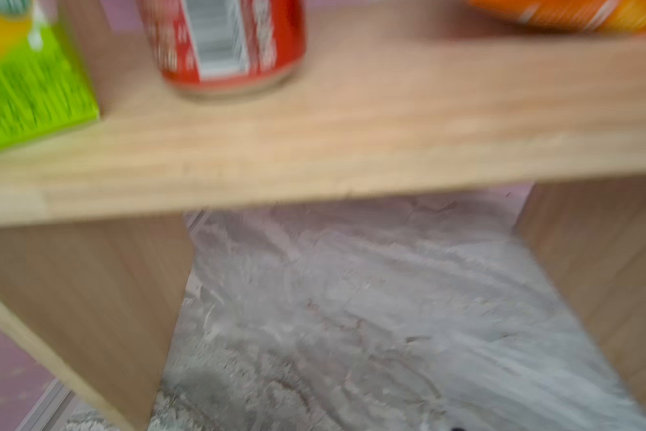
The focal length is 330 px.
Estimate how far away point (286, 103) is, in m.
0.12
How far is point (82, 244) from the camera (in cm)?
19.5
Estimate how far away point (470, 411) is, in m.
0.24
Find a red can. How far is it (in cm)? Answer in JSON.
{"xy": [223, 24], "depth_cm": 11.1}
